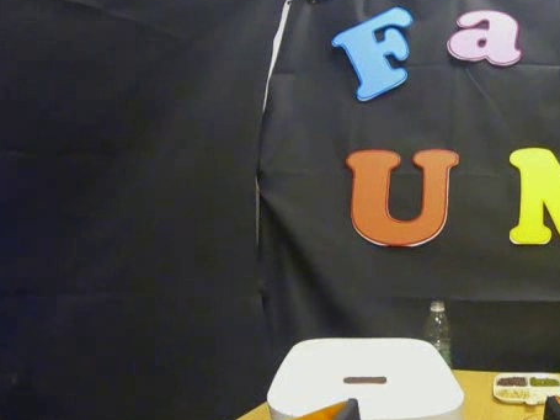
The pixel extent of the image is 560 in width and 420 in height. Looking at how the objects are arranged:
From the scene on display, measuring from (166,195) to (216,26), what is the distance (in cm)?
54.8

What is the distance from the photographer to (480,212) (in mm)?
913

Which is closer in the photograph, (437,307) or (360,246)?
(437,307)

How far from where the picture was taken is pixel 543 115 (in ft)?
2.786

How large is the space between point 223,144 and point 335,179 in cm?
34.8

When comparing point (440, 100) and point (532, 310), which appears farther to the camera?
point (440, 100)

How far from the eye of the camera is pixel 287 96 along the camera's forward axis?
123.6 cm

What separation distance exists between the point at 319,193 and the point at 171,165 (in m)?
0.436

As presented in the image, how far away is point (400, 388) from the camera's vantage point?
0.378 m

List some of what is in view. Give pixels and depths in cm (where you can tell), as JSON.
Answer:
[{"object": "small divided dish", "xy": [528, 388], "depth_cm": 60.6}, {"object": "white rice cooker", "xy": [366, 413]}, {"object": "water bottle", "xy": [437, 325]}]

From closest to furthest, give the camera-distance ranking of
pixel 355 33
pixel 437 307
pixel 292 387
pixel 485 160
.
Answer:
pixel 292 387 < pixel 437 307 < pixel 485 160 < pixel 355 33

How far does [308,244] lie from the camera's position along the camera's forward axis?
113.2 cm

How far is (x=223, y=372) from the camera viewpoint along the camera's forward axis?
1.056 m

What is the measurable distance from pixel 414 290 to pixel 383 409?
0.687m

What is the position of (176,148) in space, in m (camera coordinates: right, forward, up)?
(-0.286, 1.010, 0.176)

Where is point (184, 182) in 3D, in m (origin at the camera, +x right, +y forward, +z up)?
(-0.263, 1.028, 0.080)

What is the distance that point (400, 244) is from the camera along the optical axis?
101.1cm

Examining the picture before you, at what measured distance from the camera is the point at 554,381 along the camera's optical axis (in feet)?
1.994
